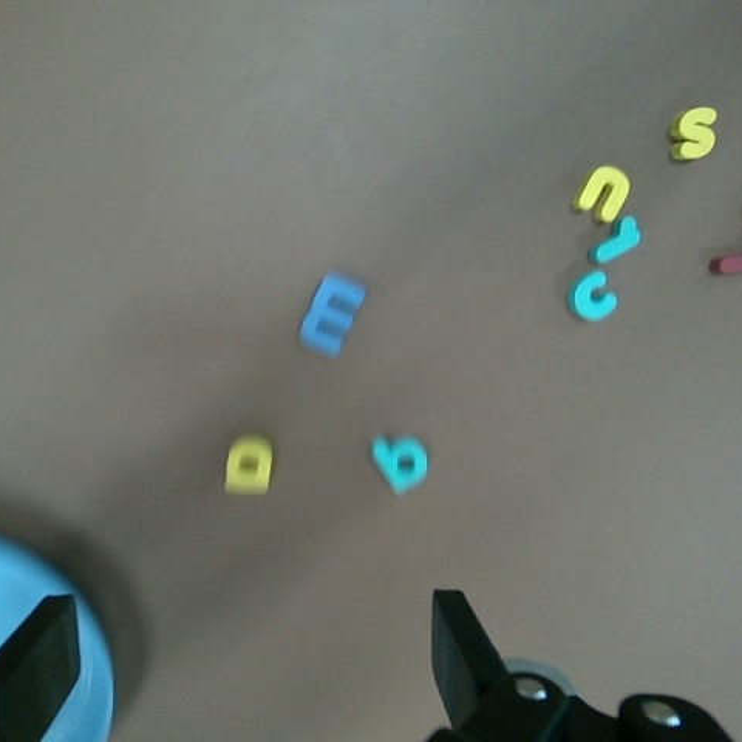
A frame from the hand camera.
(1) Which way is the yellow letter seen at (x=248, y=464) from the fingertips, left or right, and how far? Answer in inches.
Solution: left: 0.7 inches
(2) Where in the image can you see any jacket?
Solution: not in the image
